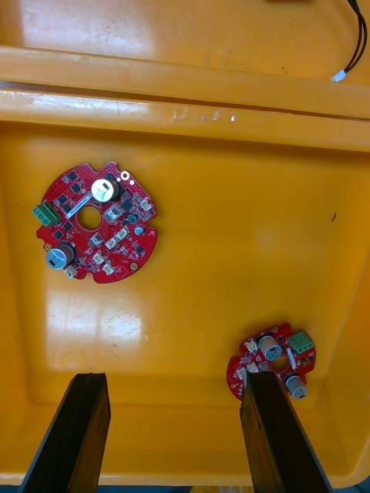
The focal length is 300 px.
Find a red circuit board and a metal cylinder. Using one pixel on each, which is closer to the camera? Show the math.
Red circuit board: at (127, 256), depth ≈ 23.4 cm
Metal cylinder: at (269, 347), depth ≈ 26.0 cm
Compare the depths: 23.4 < 26.0
Closer: red circuit board
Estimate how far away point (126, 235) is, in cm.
22.8
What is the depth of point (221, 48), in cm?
19.8
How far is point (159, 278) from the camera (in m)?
0.258
